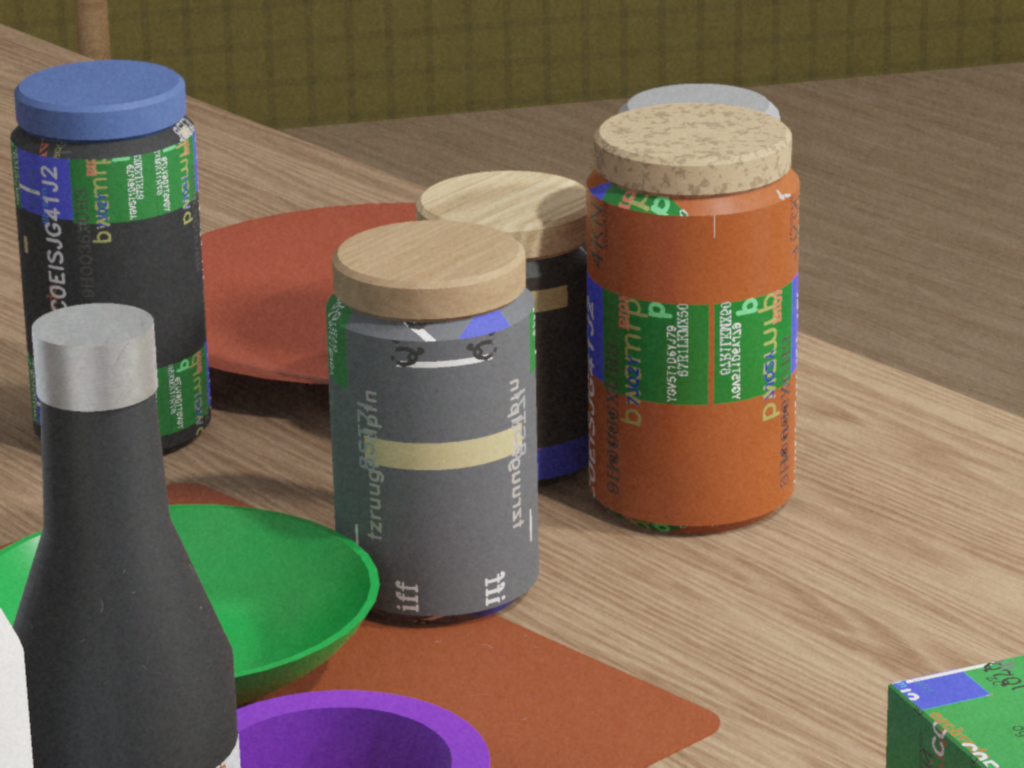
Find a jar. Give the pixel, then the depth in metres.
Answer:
(115, 217), 1.267 metres

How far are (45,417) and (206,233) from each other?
0.702m

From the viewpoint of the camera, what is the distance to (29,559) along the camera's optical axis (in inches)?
45.94

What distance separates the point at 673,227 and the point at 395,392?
0.128m

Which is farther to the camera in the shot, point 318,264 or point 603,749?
point 318,264

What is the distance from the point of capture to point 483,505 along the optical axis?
1.150m

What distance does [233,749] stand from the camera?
2.770ft

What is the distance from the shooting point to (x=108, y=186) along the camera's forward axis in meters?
1.262

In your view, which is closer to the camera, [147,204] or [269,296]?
[147,204]

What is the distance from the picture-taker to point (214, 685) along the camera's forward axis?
82.8 cm

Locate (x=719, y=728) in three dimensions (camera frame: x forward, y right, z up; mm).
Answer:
(1093, 69, -115)

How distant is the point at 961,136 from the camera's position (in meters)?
4.288

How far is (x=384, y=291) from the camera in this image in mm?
1122

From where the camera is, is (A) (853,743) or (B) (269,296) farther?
(B) (269,296)

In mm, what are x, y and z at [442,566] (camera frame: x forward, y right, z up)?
(1154, -25, -65)

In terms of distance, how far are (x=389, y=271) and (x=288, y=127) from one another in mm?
3270

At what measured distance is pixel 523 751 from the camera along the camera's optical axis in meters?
1.079

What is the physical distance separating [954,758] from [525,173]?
46.8cm
